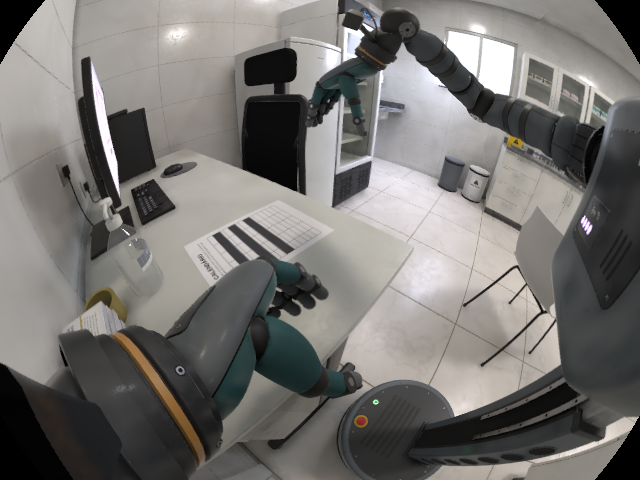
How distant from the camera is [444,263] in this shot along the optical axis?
4.918 ft

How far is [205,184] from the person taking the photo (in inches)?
28.36

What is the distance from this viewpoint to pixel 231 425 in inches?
7.54

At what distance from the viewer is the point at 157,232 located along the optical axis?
0.490 meters

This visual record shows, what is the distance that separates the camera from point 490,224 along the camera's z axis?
1995 millimetres

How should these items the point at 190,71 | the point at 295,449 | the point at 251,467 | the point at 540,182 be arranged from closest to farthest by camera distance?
the point at 251,467 → the point at 295,449 → the point at 190,71 → the point at 540,182

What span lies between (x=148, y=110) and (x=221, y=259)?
4.569 feet

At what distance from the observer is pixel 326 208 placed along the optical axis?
59.4cm

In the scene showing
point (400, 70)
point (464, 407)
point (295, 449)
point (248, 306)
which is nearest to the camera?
point (248, 306)

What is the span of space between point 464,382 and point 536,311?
3.306 feet

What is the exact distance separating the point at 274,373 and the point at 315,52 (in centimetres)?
146.5

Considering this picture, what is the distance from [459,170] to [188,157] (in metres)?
2.916

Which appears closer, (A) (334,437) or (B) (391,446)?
(B) (391,446)

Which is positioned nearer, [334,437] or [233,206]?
[233,206]

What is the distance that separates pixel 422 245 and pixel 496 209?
1.382m

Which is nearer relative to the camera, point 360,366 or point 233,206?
point 233,206

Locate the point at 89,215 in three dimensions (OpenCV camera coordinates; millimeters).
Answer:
(-1017, -108, 582)

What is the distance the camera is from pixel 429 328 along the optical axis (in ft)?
3.542

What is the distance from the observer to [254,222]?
53.3cm

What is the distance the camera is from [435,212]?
2.097 metres

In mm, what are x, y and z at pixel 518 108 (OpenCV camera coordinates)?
(338, -224, 215)

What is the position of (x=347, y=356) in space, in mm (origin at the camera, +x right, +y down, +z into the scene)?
(135, 572, 971)

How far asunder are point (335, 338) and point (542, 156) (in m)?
3.326
